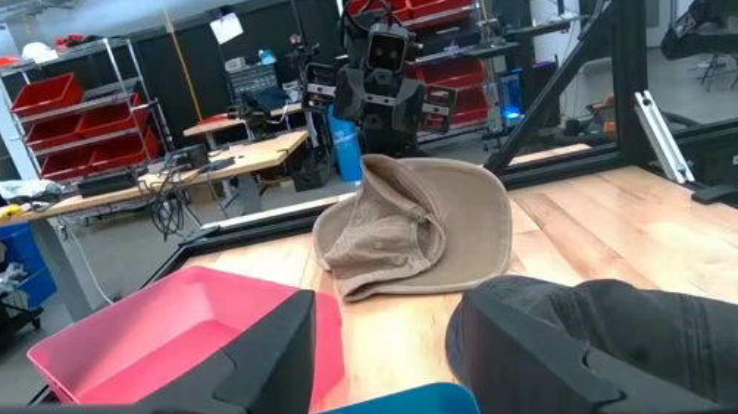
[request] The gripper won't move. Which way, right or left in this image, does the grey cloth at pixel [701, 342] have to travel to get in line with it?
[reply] Left.
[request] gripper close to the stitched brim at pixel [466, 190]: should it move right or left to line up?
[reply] Right.
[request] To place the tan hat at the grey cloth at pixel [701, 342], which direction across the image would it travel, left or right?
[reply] Right.
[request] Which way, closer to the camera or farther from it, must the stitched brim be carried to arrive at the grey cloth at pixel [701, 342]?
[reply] Closer.
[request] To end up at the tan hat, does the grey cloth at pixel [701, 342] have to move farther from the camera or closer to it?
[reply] Farther.
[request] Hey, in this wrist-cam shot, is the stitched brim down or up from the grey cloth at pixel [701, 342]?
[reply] Up.
